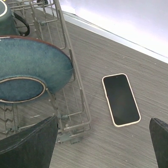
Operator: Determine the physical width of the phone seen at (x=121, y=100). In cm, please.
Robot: 7.7 centimetres
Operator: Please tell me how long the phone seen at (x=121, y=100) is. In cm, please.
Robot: 15.1 centimetres
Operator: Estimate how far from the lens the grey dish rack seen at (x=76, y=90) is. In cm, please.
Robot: 46.1 centimetres
